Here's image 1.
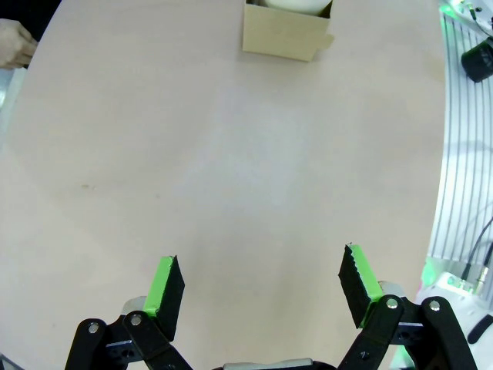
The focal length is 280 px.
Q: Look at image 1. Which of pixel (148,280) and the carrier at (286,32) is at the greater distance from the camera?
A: pixel (148,280)
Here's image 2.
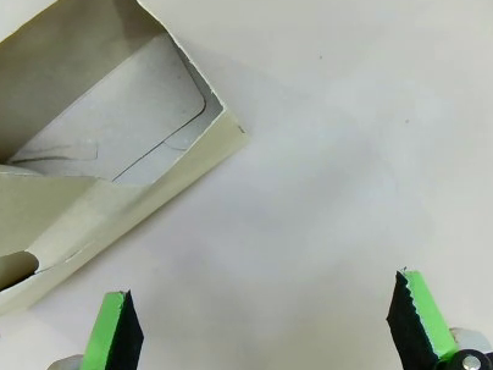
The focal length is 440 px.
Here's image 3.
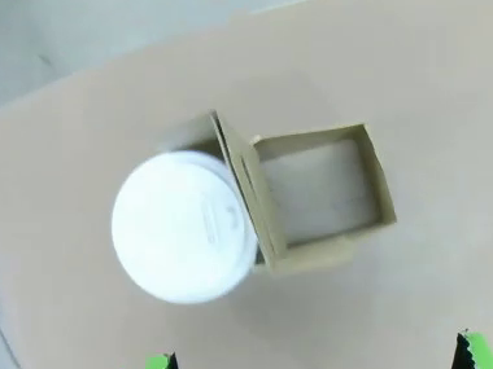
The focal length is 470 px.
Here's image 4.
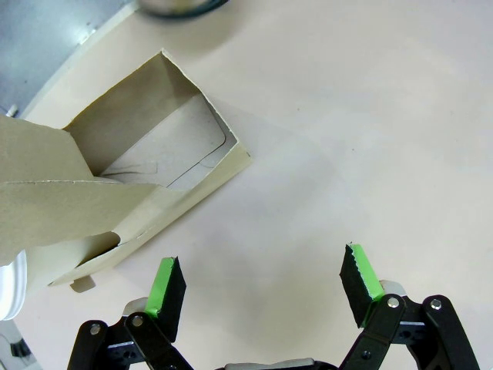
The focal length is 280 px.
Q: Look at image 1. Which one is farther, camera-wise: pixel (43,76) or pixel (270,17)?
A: pixel (43,76)
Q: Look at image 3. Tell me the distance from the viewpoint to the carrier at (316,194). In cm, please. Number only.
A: 43.8
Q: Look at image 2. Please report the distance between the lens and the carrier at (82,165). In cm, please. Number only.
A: 25.5
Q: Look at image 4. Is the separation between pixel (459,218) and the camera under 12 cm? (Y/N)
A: N.
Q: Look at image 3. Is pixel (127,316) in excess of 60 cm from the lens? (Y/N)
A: N.
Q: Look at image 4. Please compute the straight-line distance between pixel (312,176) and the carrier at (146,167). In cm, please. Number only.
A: 15.6
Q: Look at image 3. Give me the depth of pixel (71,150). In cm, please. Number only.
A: 48.7
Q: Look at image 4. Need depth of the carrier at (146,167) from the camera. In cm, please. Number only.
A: 25.7
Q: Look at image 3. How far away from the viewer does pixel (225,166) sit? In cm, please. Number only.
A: 27.7
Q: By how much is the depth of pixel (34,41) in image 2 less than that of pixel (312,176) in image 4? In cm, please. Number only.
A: 5.6
